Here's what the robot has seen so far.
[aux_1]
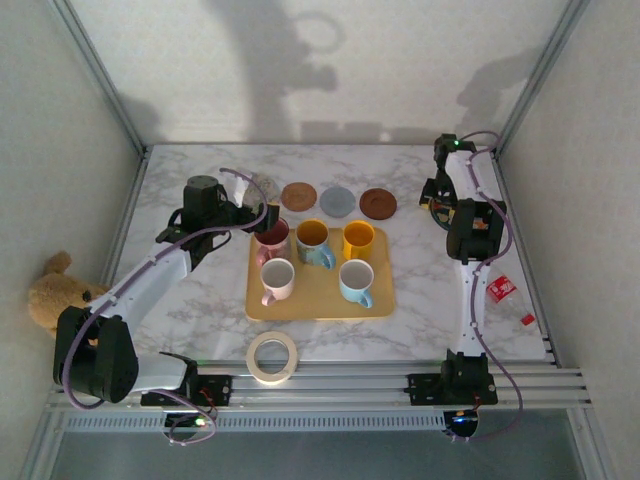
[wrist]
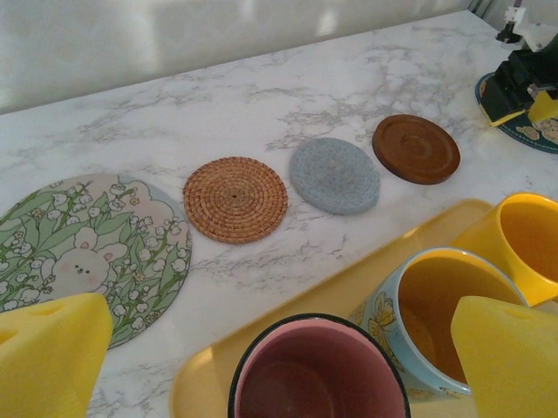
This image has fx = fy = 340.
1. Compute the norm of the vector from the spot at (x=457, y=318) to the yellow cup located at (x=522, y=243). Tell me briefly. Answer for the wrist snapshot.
~26.9 centimetres
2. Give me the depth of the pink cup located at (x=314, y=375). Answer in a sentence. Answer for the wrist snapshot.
The depth is 26.0 centimetres.
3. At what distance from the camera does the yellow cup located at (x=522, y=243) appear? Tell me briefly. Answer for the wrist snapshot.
Roughly 30.2 centimetres.
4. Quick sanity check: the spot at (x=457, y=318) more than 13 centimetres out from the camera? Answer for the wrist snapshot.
No
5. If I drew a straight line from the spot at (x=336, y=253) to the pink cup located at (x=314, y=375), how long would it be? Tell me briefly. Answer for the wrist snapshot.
approx 11.8 centimetres
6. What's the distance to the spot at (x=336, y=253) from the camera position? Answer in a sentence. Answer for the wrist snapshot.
That's 33.9 centimetres.
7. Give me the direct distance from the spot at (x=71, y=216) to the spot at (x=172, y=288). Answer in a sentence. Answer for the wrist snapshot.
My estimate is 12.5 centimetres.
